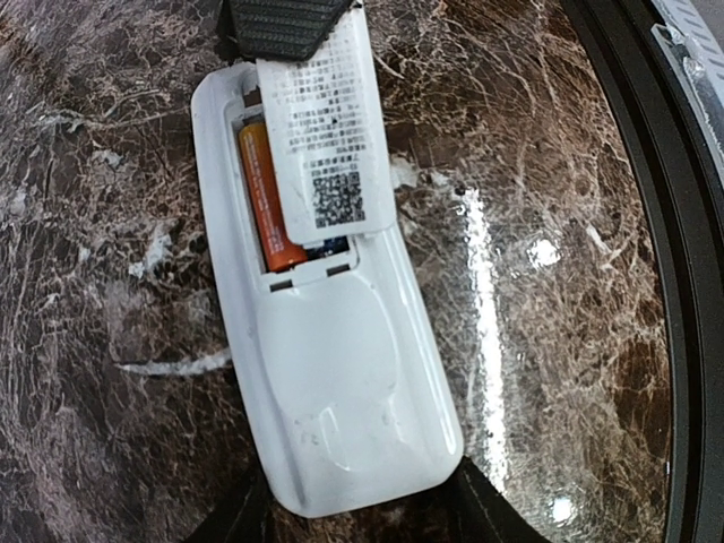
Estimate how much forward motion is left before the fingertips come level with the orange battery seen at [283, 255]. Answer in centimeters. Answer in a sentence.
The gripper's remaining advance to be level with the orange battery seen at [283, 255] is 1.8 cm.

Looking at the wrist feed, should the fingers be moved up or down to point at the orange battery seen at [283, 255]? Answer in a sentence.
As shown by the wrist cam, the gripper reaches the orange battery seen at [283, 255] in aim by moving up.

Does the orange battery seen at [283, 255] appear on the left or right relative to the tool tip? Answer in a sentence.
To center on the orange battery seen at [283, 255], the arm must translate left.

